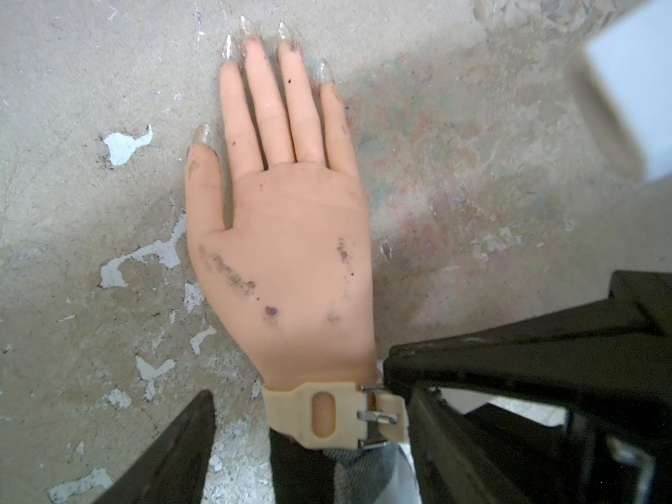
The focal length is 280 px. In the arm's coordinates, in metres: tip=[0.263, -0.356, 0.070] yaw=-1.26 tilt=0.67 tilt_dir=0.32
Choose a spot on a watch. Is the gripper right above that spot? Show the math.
Watch: at (290, 415)
Spot straight below the gripper: (315, 398)
Error right in the picture ≈ -0.009 m
Error up in the picture ≈ -0.006 m
Picture right, in the arm's axes = (cos(yaw), sin(yaw)) = (cos(-1.26), sin(-1.26)) = (0.306, -0.952)
Picture up, in the arm's axes = (-sin(yaw), cos(yaw)) = (0.952, 0.306)
Move = error right × picture right + error up × picture up = -0.009 × (0.306, -0.952) + (-0.006) × (0.952, 0.306) = (-0.008, 0.007) m
New position = tip + move = (0.263, -0.356) + (-0.008, 0.007) = (0.255, -0.349) m
Distance to move = √((-0.008)² + 0.007²) = 0.011 m
Lined up (within 0.02 m)? 0.011 < 0.02, so yes
